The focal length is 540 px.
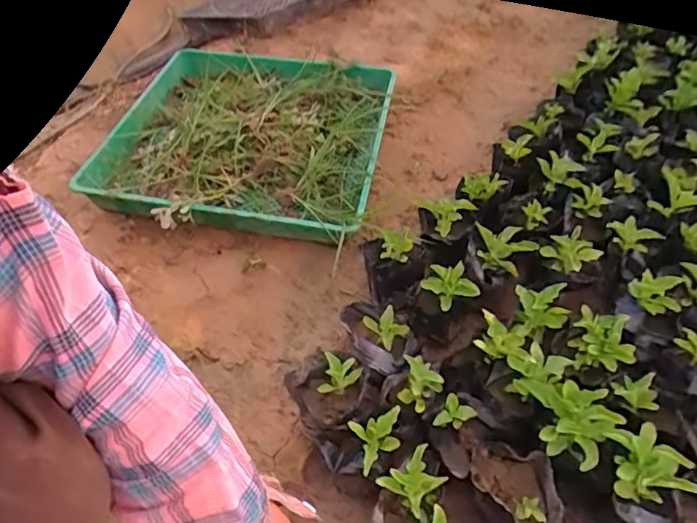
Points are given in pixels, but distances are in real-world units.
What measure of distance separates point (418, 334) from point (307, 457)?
0.607 ft

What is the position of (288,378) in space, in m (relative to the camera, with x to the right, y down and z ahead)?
(-0.062, 0.120, 0.556)

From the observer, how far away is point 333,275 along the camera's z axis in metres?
0.715

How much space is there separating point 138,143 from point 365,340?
538mm

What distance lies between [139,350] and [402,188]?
1.913ft

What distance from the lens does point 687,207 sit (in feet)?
2.203

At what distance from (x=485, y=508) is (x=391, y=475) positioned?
103 mm

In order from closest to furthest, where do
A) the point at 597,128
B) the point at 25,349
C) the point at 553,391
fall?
1. the point at 25,349
2. the point at 553,391
3. the point at 597,128

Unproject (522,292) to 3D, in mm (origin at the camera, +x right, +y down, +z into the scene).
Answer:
(189, 34, 591)

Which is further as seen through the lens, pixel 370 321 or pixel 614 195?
pixel 614 195

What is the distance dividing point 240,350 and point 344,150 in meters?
0.372

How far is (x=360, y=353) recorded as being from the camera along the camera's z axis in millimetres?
584

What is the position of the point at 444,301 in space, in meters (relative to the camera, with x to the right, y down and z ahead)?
(0.106, 0.044, 0.599)

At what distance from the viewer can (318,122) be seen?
2.871 ft

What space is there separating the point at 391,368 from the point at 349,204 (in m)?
0.286

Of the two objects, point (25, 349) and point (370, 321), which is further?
point (370, 321)

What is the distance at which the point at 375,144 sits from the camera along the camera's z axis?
858mm

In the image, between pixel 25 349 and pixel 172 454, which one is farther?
pixel 172 454

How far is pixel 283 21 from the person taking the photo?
3.849ft

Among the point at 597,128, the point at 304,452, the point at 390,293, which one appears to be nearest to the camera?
the point at 304,452

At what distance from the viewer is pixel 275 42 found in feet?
3.936

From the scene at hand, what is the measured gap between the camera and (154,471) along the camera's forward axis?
1.083ft

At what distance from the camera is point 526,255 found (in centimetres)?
64.4
